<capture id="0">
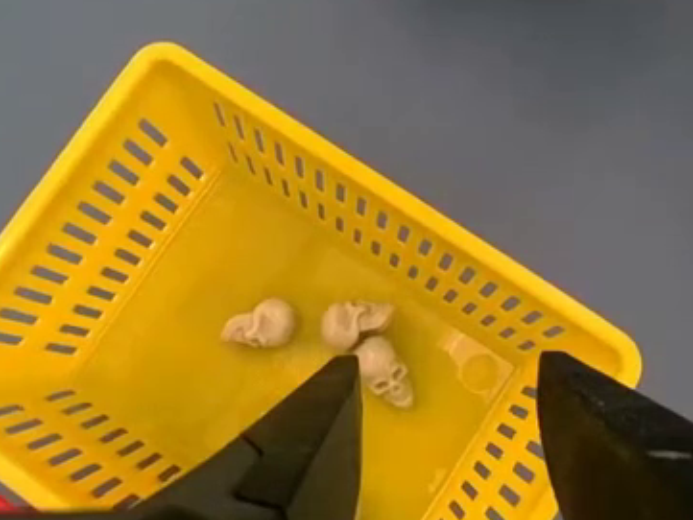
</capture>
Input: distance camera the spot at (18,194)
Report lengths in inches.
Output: Roughly 9.0 inches.
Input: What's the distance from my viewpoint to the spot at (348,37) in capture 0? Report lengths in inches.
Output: Looks like 9.1 inches.
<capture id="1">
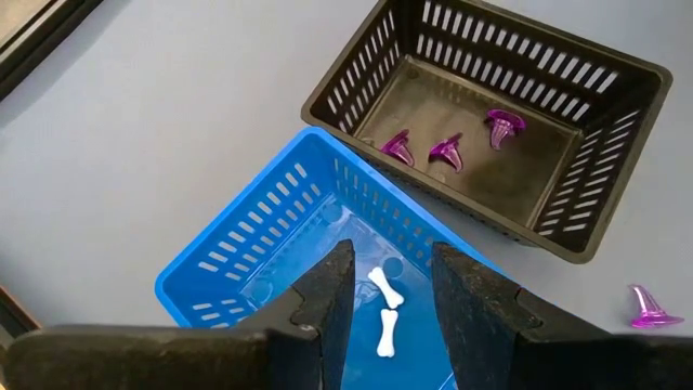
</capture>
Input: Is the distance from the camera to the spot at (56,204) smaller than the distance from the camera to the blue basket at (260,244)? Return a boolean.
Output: false
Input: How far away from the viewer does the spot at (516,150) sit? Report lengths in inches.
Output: Roughly 8.8 inches.
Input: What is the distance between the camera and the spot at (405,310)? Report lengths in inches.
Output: I'd say 8.0 inches.
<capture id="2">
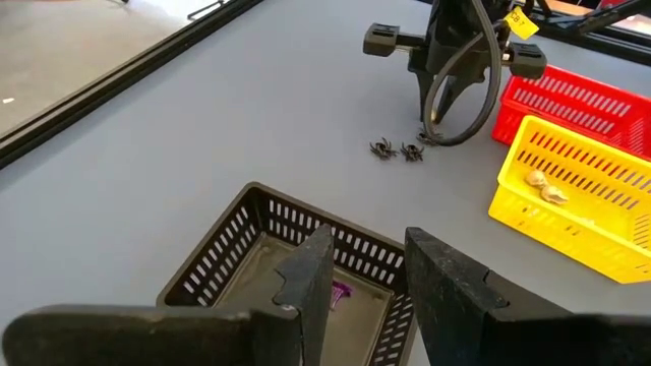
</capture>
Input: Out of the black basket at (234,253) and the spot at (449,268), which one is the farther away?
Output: The black basket at (234,253) is further.
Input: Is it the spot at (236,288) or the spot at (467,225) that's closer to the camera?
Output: The spot at (236,288) is in front.
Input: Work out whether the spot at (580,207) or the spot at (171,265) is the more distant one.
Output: That's the spot at (580,207).
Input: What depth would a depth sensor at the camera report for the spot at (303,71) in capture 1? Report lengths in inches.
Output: Approximately 10.3 inches.
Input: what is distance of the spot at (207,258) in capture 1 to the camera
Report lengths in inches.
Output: The spot at (207,258) in capture 1 sits about 7.1 inches away.
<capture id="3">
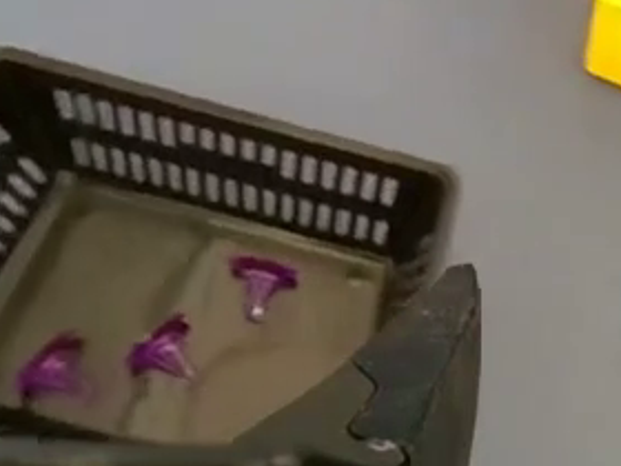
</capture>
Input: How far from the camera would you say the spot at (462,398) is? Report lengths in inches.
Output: That's 3.3 inches.
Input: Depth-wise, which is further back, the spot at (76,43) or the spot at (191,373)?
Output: The spot at (76,43) is the more distant one.
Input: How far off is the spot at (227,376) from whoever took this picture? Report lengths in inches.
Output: That's 10.0 inches.
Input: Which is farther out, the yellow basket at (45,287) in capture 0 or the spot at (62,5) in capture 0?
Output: The farther one is the spot at (62,5) in capture 0.
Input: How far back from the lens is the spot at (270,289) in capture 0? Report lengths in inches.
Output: It's 8.4 inches away.
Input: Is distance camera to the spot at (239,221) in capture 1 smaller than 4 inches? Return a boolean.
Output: false
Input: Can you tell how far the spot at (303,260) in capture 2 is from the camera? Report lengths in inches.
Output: About 3.1 inches from the camera.
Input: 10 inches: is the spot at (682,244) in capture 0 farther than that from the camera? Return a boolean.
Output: false
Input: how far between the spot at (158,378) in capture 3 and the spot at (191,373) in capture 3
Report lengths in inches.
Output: Best guess: 0.4 inches.
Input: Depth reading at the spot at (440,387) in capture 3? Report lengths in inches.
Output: Somewhere near 2.8 inches.
